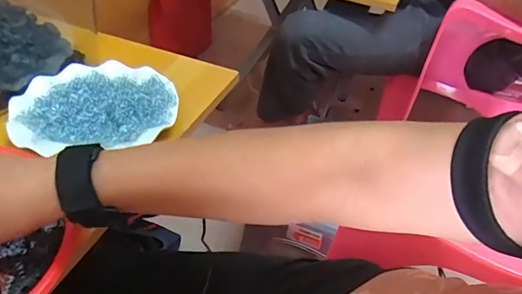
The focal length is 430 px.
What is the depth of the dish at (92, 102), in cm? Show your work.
Edges: (8, 115), (179, 97)
Real span ≈ 20.3 cm
Apparent span = √((179 - 8)² + (115 - 97)²) = 172 px
Depth = focal length × real span / apparent span = 430 × 20.3 / 172 = 50.8 cm
